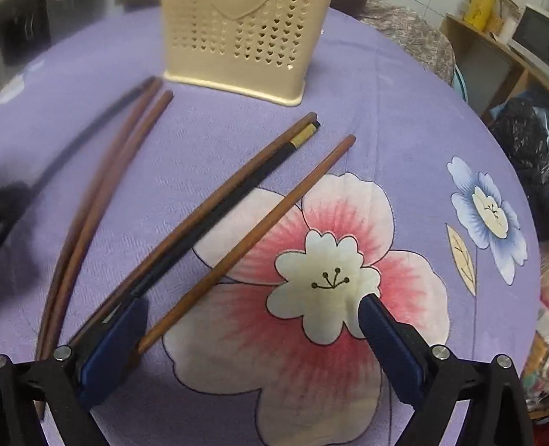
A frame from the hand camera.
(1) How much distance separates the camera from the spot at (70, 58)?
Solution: Approx. 218 millimetres
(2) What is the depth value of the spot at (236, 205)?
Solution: Approx. 149 millimetres
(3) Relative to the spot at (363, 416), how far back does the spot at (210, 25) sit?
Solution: Approx. 61 millimetres
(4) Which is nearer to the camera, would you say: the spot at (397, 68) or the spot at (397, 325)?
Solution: The spot at (397, 325)
